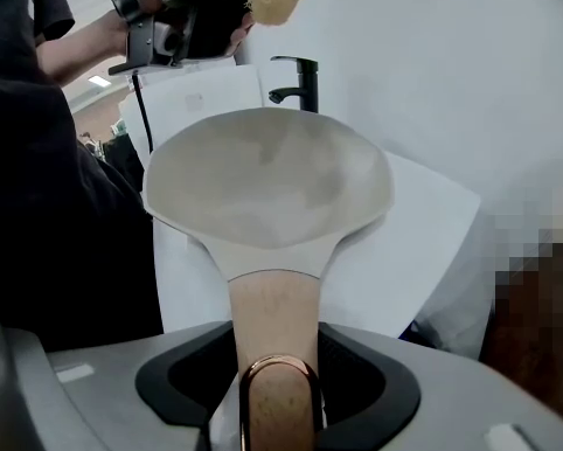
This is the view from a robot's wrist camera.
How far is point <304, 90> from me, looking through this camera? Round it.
Around 13 inches.
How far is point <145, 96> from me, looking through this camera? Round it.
Around 18 inches.
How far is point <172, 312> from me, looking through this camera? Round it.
Around 5 inches.
